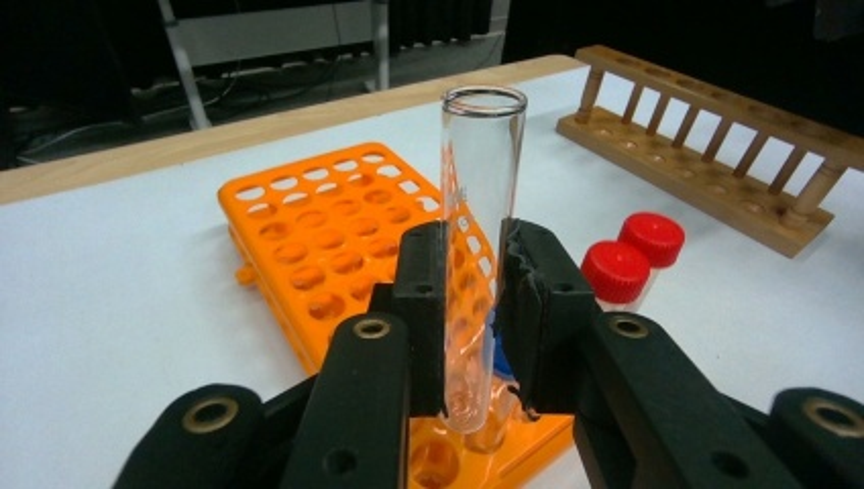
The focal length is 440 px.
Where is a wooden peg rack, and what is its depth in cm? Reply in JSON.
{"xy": [779, 219], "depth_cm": 35.0}
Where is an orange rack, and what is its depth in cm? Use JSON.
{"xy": [322, 212], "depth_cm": 27.1}
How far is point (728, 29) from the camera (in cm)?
91.9
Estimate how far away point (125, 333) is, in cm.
25.3
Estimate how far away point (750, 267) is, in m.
0.327
